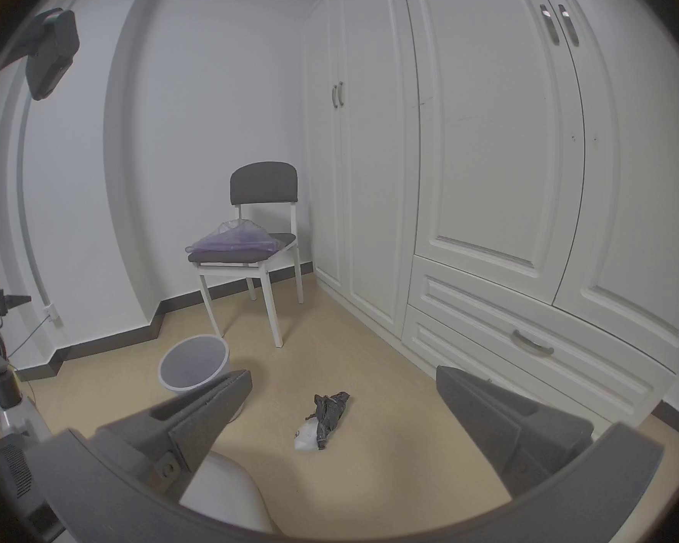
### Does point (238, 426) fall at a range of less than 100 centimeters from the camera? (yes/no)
Yes.

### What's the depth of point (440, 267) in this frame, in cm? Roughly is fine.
Approximately 53 centimeters.

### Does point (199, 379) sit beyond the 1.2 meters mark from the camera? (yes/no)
No.

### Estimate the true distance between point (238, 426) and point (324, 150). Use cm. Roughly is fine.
I'd say 117 centimeters.

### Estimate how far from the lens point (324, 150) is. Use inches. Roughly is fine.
Point (324, 150) sits about 34 inches away.

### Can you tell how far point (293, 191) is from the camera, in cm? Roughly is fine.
91 centimeters or so.

